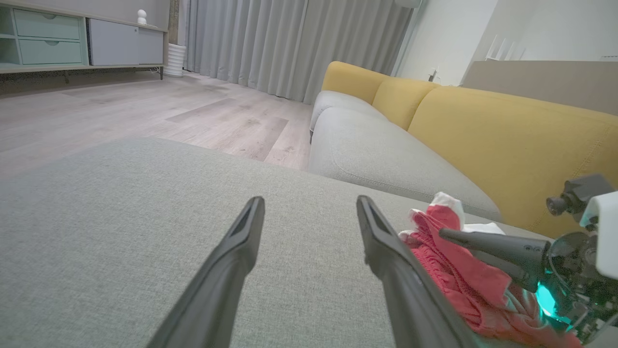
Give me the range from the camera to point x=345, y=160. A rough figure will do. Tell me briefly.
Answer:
Point x=345, y=160 appears at a camera distance of 69cm.
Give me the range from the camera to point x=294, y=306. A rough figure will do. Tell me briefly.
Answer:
Point x=294, y=306 appears at a camera distance of 20cm.
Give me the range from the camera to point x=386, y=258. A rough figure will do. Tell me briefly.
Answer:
Point x=386, y=258 appears at a camera distance of 8cm.
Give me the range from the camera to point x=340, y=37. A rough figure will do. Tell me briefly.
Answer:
Point x=340, y=37 appears at a camera distance of 320cm.
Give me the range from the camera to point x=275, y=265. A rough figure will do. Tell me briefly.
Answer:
Point x=275, y=265 appears at a camera distance of 23cm.
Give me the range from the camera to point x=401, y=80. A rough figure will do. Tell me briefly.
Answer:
Point x=401, y=80 appears at a camera distance of 207cm.
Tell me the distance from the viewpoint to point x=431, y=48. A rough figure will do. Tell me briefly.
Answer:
In camera coordinates, point x=431, y=48 has a depth of 225cm.
